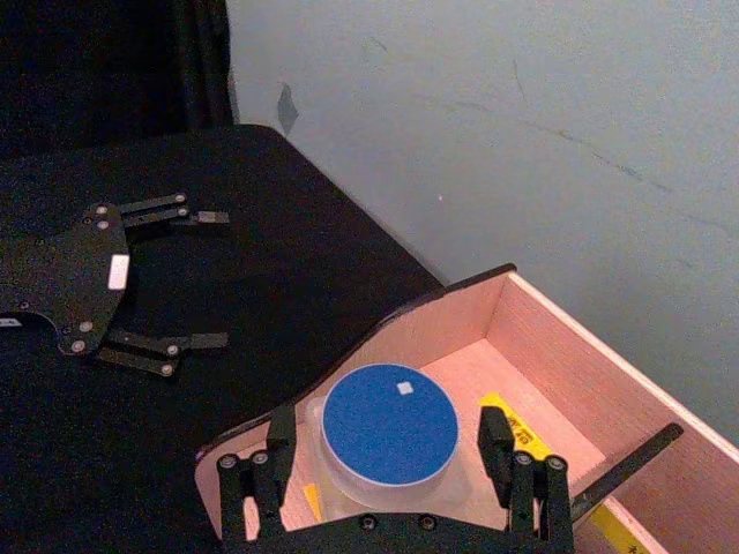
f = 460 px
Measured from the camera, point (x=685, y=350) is 28 cm away.
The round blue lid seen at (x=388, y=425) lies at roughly 15 cm from the camera.
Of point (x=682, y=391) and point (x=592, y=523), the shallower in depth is point (x=592, y=523).
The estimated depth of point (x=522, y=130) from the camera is 33 cm.
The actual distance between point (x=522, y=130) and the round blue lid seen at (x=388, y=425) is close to 26 cm.
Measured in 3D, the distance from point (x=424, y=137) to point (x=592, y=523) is 33 cm.
